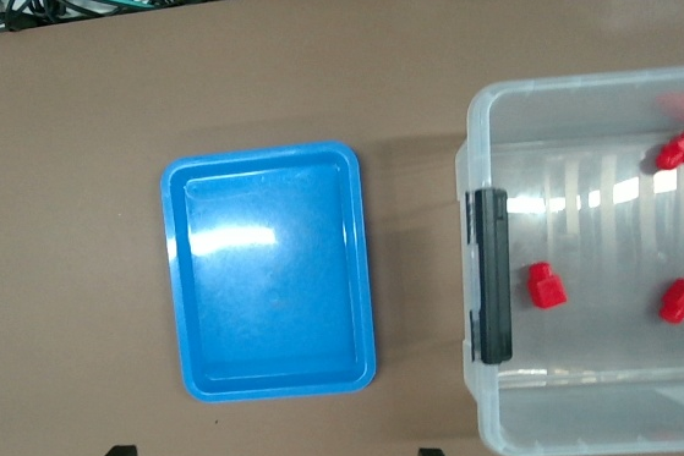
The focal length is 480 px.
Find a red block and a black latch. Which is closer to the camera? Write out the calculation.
Red block: pixel (547, 285), depth ≈ 59.8 cm
Black latch: pixel (492, 275), depth ≈ 47.5 cm
Depths: 47.5 < 59.8
Answer: black latch
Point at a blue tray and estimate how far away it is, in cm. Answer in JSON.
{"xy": [268, 287], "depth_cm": 66.0}
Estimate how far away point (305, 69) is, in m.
0.631
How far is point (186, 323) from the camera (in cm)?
64.8
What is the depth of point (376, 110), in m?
0.631
